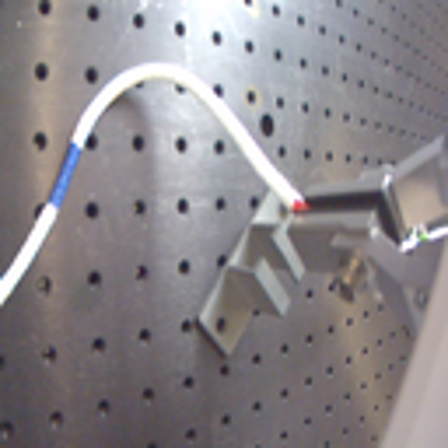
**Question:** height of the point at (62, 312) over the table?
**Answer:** about 0.0 cm

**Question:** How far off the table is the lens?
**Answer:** about 17.2 cm

